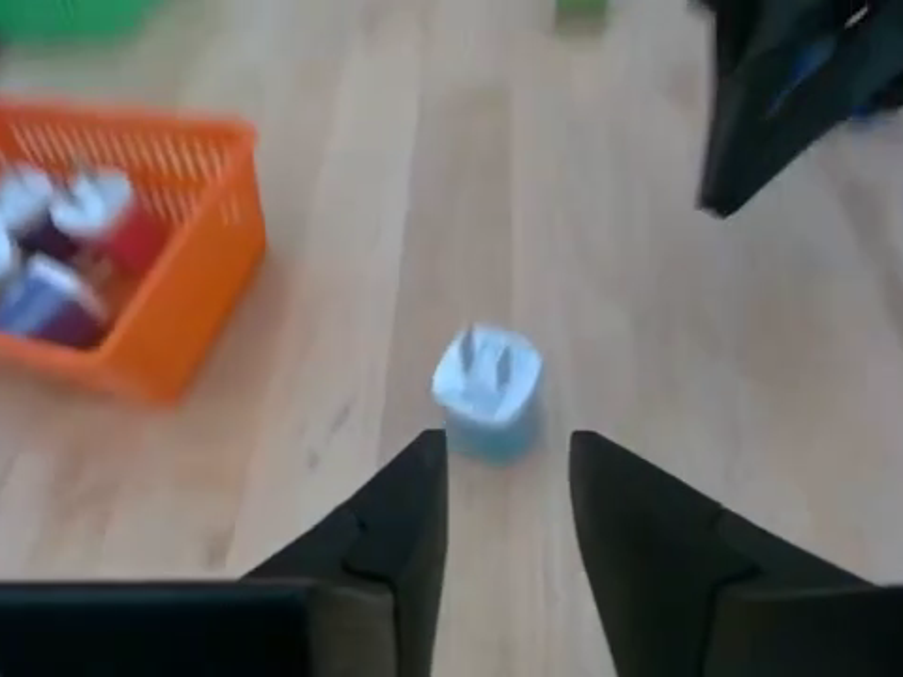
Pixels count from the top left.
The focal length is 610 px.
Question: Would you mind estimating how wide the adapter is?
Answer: approximately 3.2 centimetres

